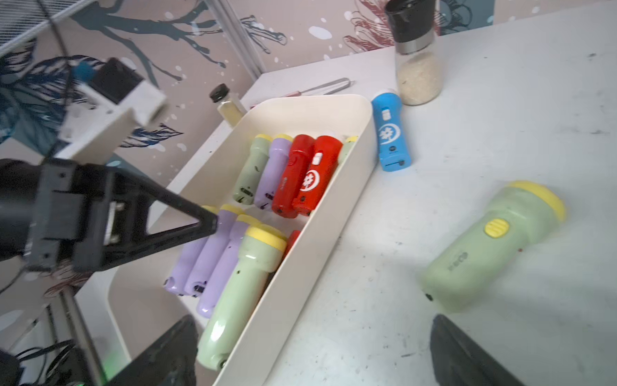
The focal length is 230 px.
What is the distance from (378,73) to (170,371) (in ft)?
1.661

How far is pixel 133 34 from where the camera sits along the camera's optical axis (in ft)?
1.805

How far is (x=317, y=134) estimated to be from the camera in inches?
16.29

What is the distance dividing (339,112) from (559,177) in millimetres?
254

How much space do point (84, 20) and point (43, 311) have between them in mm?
569

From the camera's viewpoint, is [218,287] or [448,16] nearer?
[218,287]

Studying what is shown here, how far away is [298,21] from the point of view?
0.607 meters

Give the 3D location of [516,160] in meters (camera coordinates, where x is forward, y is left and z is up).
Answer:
(0.246, -0.224, 0.033)

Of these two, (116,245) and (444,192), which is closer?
(116,245)

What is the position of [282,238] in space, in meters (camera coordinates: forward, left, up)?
(0.271, 0.030, -0.048)

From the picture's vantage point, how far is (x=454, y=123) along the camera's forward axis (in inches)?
12.21

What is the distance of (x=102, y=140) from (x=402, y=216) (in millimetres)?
291

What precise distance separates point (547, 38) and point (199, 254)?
22.49 inches

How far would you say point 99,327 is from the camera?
0.398 m

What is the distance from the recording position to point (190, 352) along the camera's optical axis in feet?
0.302

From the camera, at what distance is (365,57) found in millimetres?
521

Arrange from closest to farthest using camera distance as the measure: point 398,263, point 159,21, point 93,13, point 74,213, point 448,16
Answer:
1. point 74,213
2. point 398,263
3. point 448,16
4. point 93,13
5. point 159,21

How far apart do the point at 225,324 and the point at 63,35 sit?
2.048 feet

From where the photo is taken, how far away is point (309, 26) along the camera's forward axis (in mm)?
605

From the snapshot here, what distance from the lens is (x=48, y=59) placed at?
462 mm

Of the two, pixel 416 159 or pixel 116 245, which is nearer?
pixel 116 245

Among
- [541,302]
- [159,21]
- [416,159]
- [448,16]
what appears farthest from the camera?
[159,21]

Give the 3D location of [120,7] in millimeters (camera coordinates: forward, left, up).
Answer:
(526, 414, 382)
